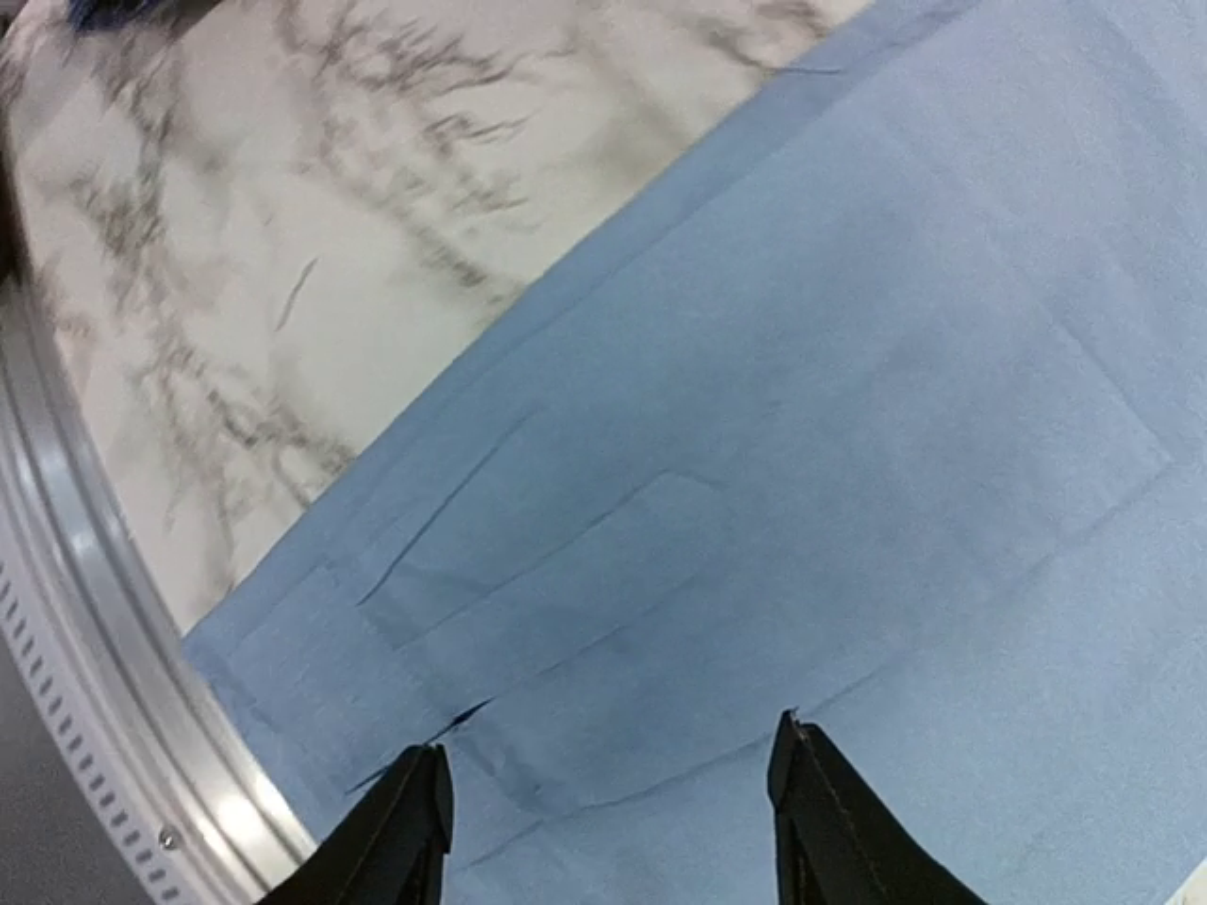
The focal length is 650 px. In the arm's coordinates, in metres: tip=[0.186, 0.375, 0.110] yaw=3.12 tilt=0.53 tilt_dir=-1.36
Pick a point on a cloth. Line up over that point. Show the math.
Cloth: at (832, 442)
Going straight down, the gripper lands at: (636, 638)
Offset right in the picture ~ 0.061 m
Offset up in the picture ~ 0.058 m
Picture right, in the arm's axes = (cos(yaw), sin(yaw)) = (cos(3.12), sin(3.12)) = (-1.000, 0.022)
Picture up, in the arm's axes = (-sin(yaw), cos(yaw)) = (-0.022, -1.000)
Move = offset right * picture right + offset up * picture up = 0.061 * (-1.000, 0.022) + 0.058 * (-0.022, -1.000) = (-0.062, -0.057) m
Target = tip + move = (0.186, 0.375) + (-0.062, -0.057) = (0.124, 0.318) m
Length of the move = sqrt((-0.062)**2 + (-0.057)**2) = 0.084 m
Lined up to begin with (within 0.02 m)? 0.084 >= 0.02, so no
